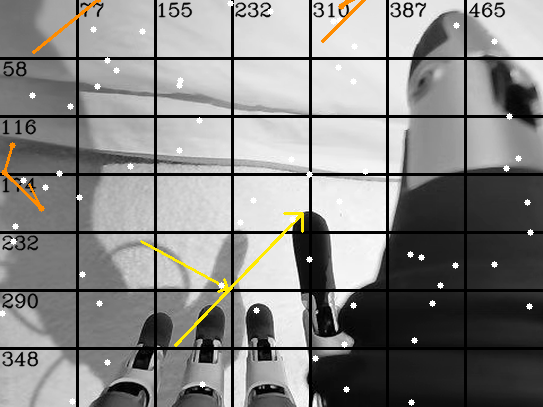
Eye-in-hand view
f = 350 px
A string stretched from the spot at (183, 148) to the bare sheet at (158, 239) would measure 70 millimeters.
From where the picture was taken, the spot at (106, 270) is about 246 millimeters away.
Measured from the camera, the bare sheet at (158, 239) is 250 millimeters away.
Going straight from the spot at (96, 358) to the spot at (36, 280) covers 75 millimeters.
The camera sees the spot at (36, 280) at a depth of 240 millimeters.
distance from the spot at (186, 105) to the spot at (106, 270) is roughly 137 millimeters
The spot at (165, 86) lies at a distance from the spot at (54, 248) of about 148 millimeters.
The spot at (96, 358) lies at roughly 236 millimeters from the camera.
